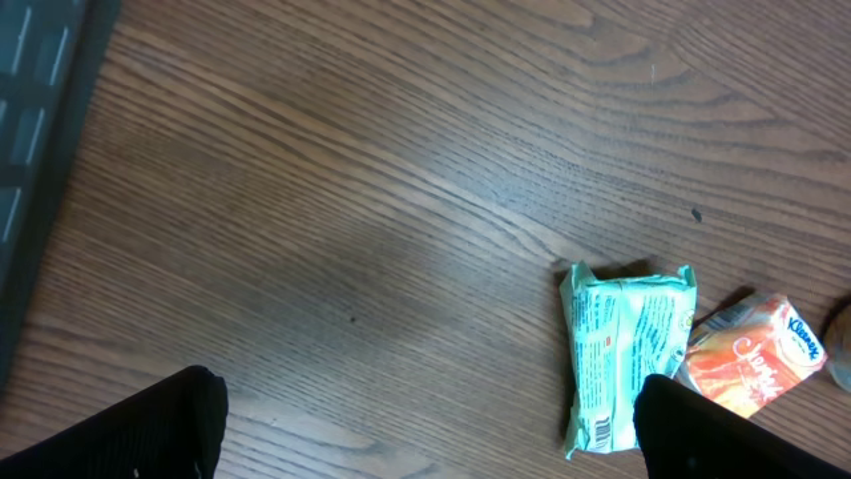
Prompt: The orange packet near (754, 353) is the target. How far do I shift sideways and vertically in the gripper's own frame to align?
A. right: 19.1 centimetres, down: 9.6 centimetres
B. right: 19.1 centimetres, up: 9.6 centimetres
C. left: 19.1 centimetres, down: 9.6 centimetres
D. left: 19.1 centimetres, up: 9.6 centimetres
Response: A

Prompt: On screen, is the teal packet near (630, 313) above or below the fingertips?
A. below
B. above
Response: B

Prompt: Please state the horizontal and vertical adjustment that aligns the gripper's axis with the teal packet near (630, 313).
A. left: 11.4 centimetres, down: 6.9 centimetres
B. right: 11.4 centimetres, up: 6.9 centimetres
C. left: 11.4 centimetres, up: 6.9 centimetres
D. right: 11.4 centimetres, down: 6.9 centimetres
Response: D

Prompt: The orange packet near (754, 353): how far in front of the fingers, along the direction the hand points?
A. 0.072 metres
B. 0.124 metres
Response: B

